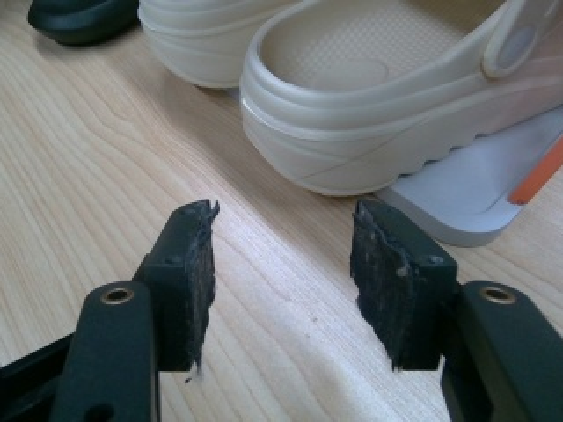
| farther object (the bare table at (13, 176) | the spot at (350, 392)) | The bare table at (13, 176). |
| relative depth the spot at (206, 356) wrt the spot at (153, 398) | 106 mm. |
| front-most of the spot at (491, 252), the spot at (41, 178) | The spot at (491, 252). |
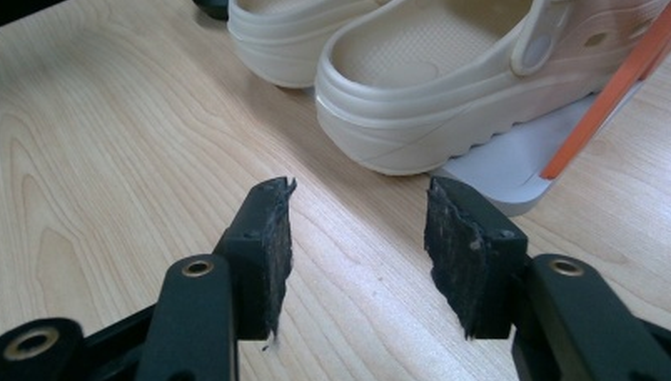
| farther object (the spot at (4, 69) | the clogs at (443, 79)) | The spot at (4, 69). |
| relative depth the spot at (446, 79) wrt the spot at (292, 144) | -77 mm. |
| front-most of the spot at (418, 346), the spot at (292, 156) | The spot at (418, 346). |
